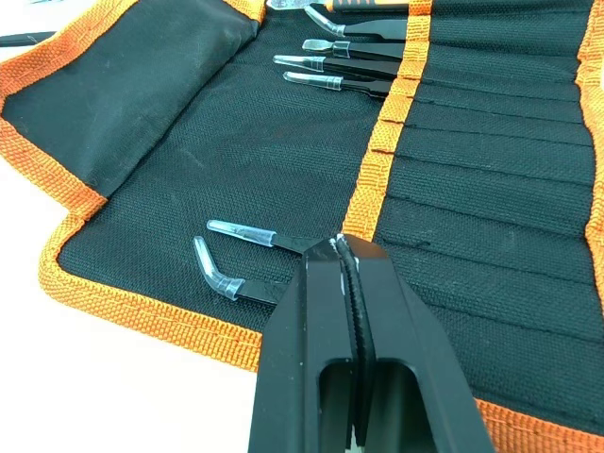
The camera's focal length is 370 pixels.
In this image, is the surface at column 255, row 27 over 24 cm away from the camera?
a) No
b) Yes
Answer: a) No
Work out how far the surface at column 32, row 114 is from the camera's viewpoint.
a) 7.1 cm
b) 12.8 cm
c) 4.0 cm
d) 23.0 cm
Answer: b) 12.8 cm
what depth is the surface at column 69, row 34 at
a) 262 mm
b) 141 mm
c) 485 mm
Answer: b) 141 mm
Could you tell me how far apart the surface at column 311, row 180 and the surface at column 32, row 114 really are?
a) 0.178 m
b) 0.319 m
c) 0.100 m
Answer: c) 0.100 m
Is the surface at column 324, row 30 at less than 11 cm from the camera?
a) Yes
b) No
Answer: b) No
